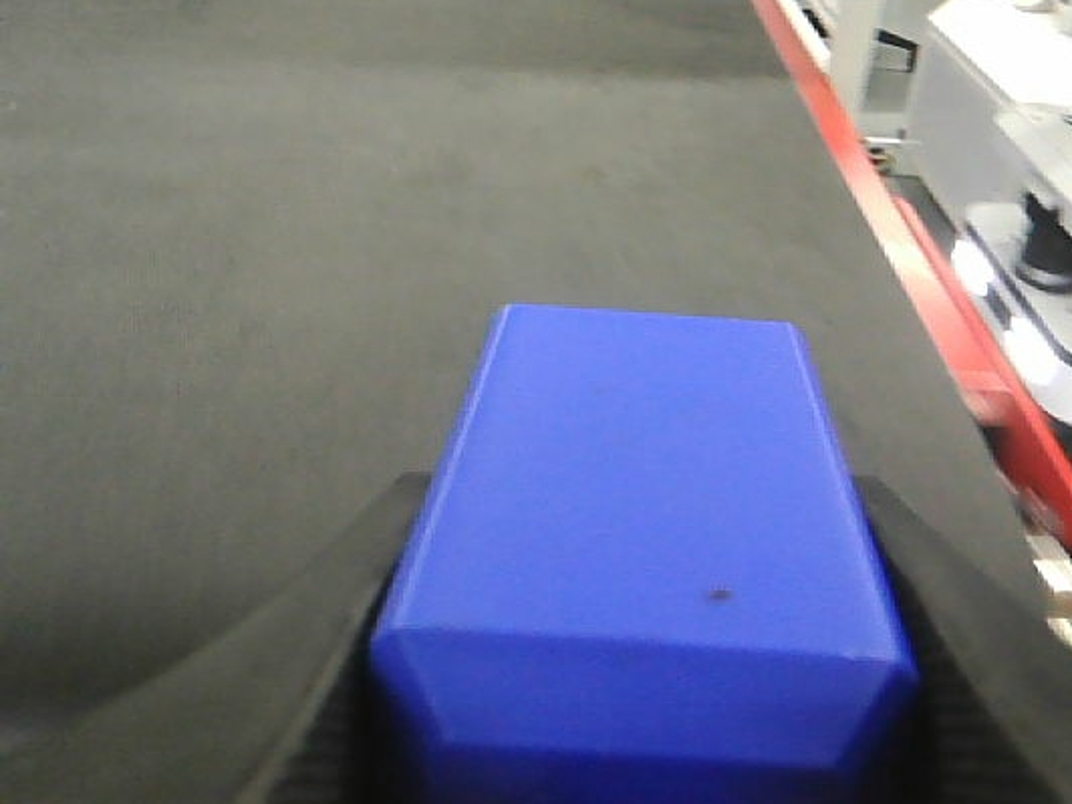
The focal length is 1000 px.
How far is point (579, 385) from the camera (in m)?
0.123
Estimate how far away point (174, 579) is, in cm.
39.1
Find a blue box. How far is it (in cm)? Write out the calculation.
Position in the image: (637, 619)
Edge pixels: (402, 561), (879, 561)
Size in pixels = 879 − 402 = 477 px
Actual size ≈ 4.5 cm
Depth = focal length × actual size / size in pixels = 1000 × 4.5 / 477 = 9.4 cm
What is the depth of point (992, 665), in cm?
8.2
